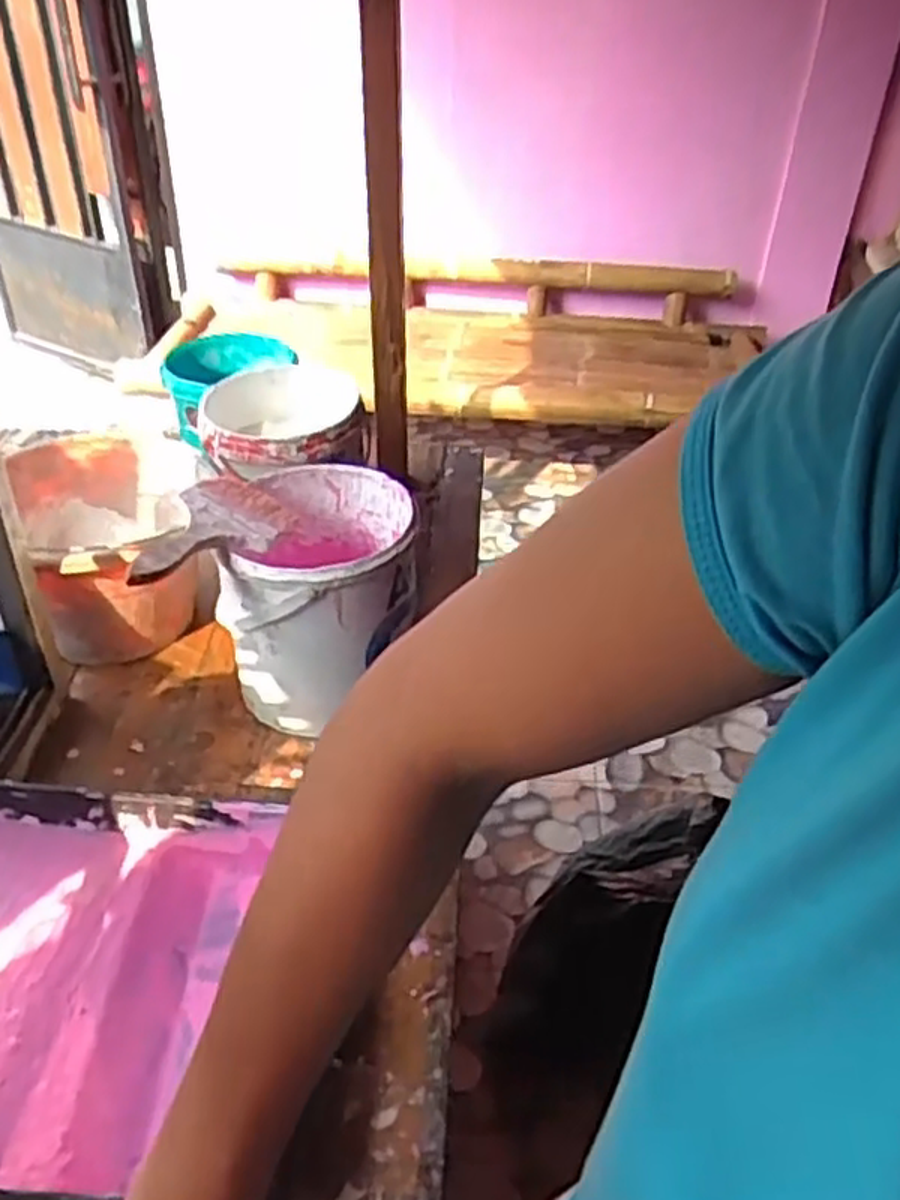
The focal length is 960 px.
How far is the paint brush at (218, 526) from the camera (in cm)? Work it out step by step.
Edge pixels: (130, 564), (295, 520)
Actual size across the view ≈ 14.1 cm
Size in pixels = sqrt((295 - 130)^2 + (564 - 520)^2) = 171 px
Distance = focal length * actual size / size in pixels = 960 * 14.1 / 171 = 79.2 cm
